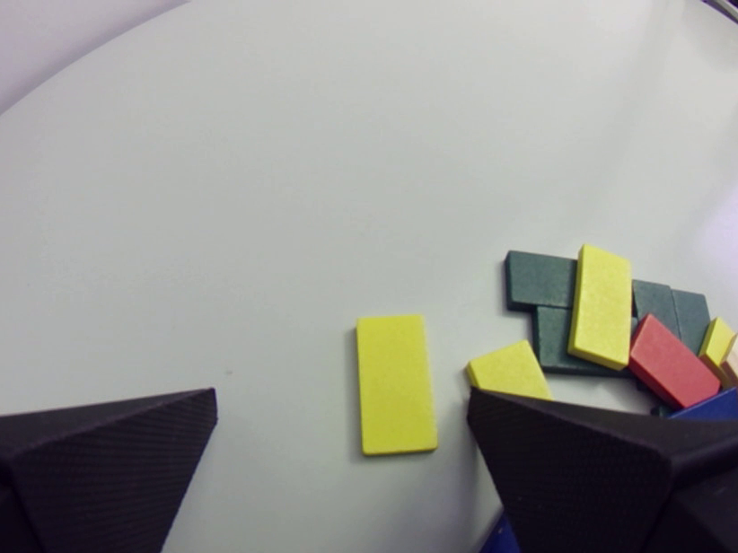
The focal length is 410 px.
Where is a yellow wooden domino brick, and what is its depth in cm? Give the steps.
Location: (399, 423)
Edge pixels: (359, 386), (430, 382)
Apparent size = √((430 − 359)² + (386 − 382)²) = 71 px
True size ≈ 2.1 cm
Depth = focal length × true size ÷ apparent size = 410 × 2.1 ÷ 71 = 12.1 cm
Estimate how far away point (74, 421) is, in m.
0.055
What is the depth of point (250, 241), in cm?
15.1
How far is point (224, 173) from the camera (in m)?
0.170
